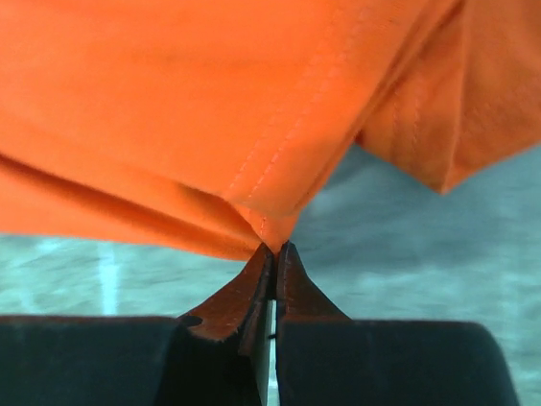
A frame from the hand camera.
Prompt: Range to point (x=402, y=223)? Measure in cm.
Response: around 14.3 centimeters

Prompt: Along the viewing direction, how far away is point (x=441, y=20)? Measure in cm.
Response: around 10.9 centimeters

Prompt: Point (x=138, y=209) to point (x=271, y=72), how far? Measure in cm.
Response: around 7.1 centimeters

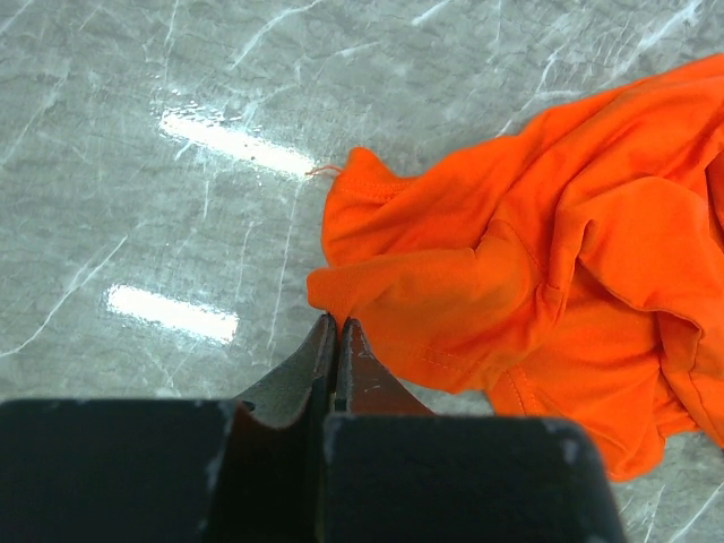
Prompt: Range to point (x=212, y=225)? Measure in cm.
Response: around 24.1 centimeters

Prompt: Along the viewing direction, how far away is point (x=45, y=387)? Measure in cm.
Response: around 23.8 centimeters

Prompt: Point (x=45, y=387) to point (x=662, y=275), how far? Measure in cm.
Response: around 33.9 centimeters

